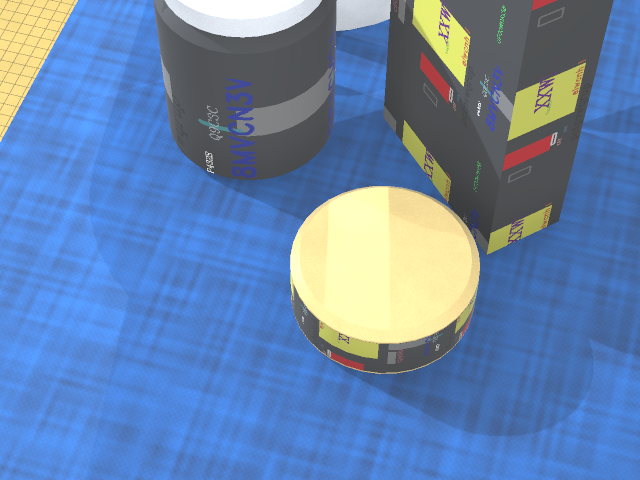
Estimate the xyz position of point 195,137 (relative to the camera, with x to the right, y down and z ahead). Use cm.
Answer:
(-6.0, -4.9, 66.4)

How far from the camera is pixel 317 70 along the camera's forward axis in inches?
25.07

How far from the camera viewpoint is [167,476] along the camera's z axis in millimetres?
593

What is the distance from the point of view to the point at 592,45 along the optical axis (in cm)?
56.6

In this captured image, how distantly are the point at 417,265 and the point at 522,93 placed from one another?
0.309ft

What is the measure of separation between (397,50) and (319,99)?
0.144 feet

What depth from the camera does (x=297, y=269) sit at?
61.4 cm

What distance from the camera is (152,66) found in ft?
2.39

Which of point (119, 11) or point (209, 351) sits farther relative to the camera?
point (119, 11)

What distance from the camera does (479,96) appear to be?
59.6cm

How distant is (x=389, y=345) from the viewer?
59.7cm

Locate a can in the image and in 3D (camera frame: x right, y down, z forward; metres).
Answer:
(384, 279), at (0.028, 0.017, 0.609)

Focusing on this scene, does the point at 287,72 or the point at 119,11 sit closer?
the point at 287,72

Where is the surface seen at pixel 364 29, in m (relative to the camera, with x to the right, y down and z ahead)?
(0.024, -0.113, 0.745)

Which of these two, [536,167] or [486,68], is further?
[536,167]

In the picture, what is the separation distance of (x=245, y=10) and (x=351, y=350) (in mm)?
154

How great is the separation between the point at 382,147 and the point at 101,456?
21.3 centimetres

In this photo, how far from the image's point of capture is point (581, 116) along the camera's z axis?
1.986 feet
